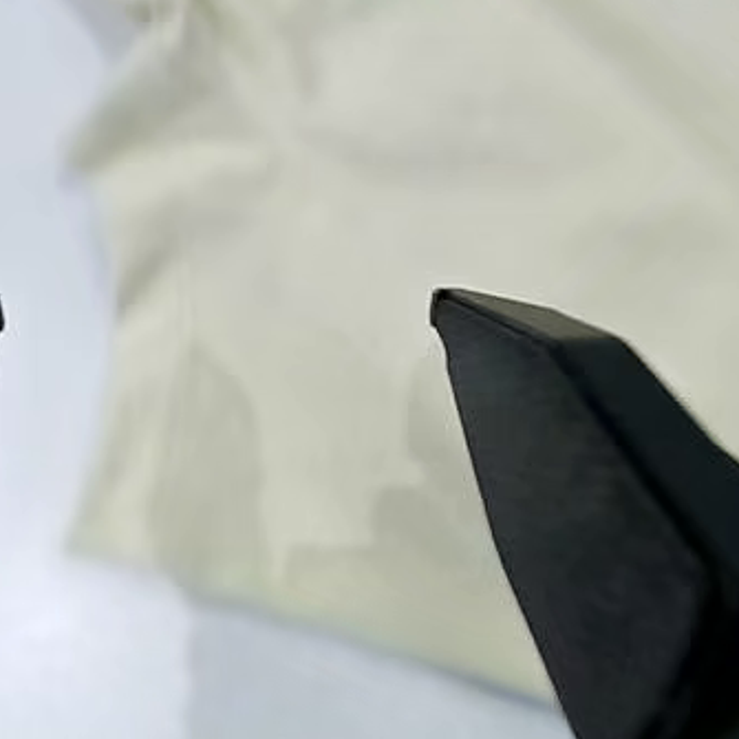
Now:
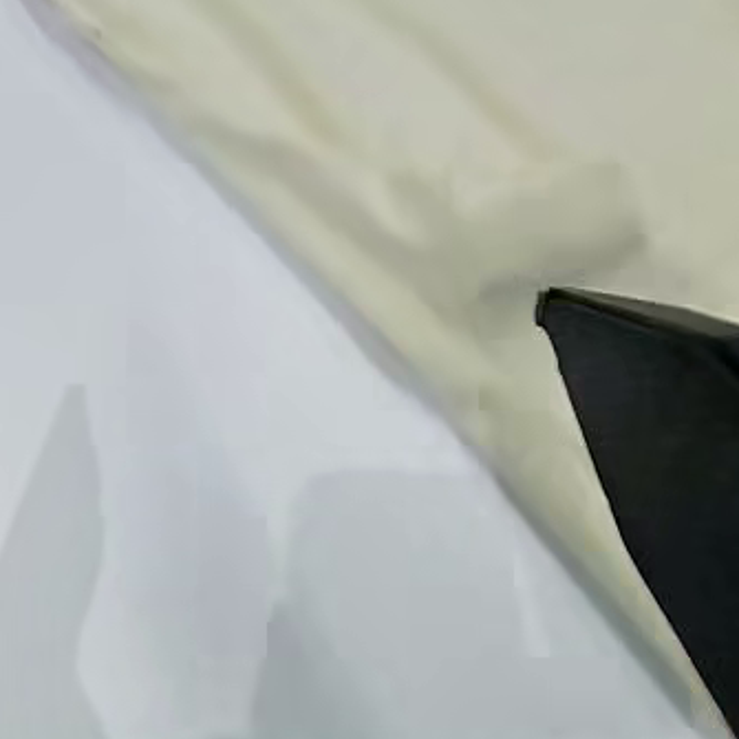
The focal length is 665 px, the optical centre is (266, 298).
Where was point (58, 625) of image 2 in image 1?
[218, 362]
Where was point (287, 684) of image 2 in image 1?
[421, 371]
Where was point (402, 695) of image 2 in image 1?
hidden
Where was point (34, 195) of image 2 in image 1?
[93, 32]
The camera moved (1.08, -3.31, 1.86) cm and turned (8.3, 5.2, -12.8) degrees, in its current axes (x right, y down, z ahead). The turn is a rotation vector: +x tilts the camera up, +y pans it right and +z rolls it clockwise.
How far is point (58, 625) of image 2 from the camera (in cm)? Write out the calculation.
Same point in image 1: (218, 362)
Lens distortion: small
Without the rotation = (218, 362) rotated by (-8.3, -5.2, 12.8) degrees = (131, 442)
Shift in y = 442 − 625 = -183 px
Pixels from centre = 442 − 298 = 144 px
Depth = (focal length × move down − pixels from centre × move ahead) / shift = (665 × (-3.31) − 144 × 1.86) / (-183) = (-2201.15 − 267.84) / (-183) = -2468.99 / (-183) = 13.5 cm
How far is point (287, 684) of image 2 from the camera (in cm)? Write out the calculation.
Same point in image 1: (421, 371)
Lens distortion: small
Without the rotation = (421, 371) rotated by (-8.3, -5.2, 12.8) degrees = (332, 495)
Shift in y = 495 − 684 = -189 px
Pixels from centre = 495 − 298 = 197 px
Depth = (focal length × move down − pixels from centre × move ahead) / shift = (665 × (-3.31) − 197 × 1.86) / (-189) = (-2201.15 − 366.42) / (-189) = -2567.57 / (-189) = 13.6 cm
